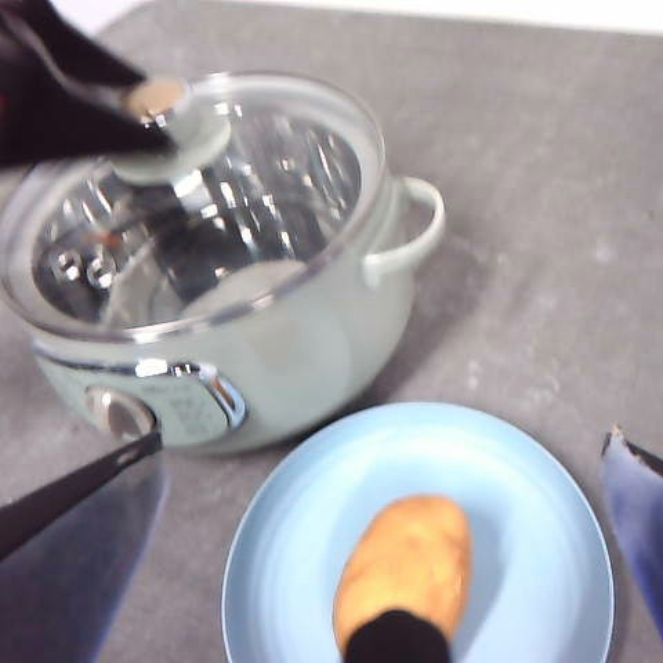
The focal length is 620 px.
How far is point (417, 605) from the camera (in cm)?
28.1
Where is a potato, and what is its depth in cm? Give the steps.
Location: (404, 567)
Opposite edges: (341, 575), (468, 575)
Size in pixels = 468 - 341 = 127 px
Actual size ~ 6.1 cm
Distance from the camera = focal length * actual size / size in pixels = 620 * 6.1 / 127 = 29.8 cm
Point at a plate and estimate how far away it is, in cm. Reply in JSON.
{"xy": [526, 525], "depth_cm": 35.1}
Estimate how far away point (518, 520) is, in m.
0.354
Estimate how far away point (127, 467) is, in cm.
10.9
